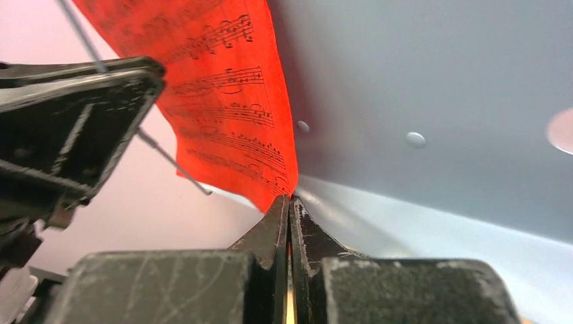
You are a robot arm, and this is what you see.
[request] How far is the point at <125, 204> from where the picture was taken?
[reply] About 63.4 cm.
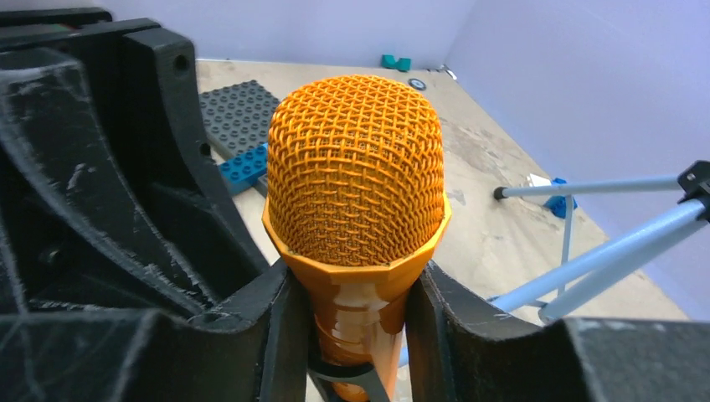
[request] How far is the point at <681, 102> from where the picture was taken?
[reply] About 53.3 cm.
